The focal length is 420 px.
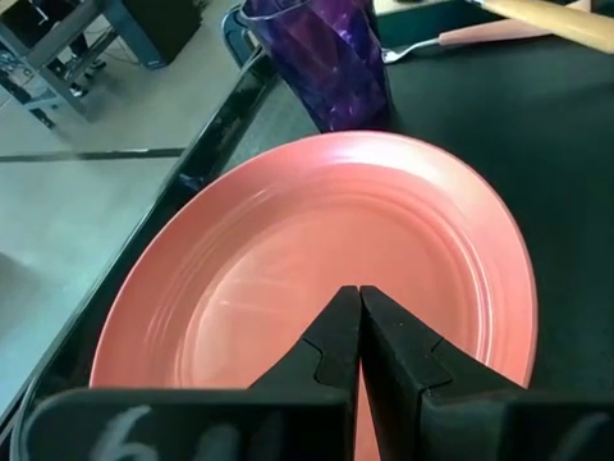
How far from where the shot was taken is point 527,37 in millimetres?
320

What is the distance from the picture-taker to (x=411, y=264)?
0.230 meters

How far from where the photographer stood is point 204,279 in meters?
0.281

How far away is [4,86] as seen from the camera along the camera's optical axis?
330.5 centimetres

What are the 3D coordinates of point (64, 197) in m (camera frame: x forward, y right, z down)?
(2.540, -1.456, -0.196)

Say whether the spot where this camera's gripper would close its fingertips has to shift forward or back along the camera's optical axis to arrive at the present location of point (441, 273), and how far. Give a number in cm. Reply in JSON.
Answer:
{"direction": "forward", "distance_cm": 10.6}

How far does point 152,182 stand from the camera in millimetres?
2216

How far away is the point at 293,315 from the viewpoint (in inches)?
9.57

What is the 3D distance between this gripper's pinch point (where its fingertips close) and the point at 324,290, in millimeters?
138

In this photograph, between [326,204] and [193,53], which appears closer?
[326,204]

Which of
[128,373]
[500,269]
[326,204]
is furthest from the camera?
[326,204]

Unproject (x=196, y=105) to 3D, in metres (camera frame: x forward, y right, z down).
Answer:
(2.555, -0.672, -0.759)

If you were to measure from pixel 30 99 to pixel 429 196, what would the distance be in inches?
159.48

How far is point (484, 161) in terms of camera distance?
0.865ft

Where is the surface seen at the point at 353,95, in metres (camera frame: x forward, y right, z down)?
(0.285, 0.032, -0.093)

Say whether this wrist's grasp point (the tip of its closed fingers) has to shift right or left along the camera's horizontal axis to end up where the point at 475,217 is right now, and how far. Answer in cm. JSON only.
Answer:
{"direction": "right", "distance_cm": 6.8}

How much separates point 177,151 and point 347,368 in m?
2.395

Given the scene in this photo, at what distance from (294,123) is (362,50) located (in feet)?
0.411

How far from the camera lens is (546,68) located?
29.1 cm

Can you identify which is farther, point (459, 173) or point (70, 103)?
point (70, 103)

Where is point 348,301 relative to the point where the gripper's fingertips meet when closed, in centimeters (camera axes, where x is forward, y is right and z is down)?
(-1.6, -0.5, -0.4)

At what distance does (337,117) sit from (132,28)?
133.44 inches

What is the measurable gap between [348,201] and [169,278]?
129 millimetres

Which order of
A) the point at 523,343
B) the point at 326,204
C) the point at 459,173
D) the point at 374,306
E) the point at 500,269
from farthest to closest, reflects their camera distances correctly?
the point at 326,204
the point at 459,173
the point at 500,269
the point at 523,343
the point at 374,306

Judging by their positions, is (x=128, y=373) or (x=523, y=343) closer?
(x=523, y=343)

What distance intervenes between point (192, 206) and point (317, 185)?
91mm

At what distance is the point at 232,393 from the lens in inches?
1.38
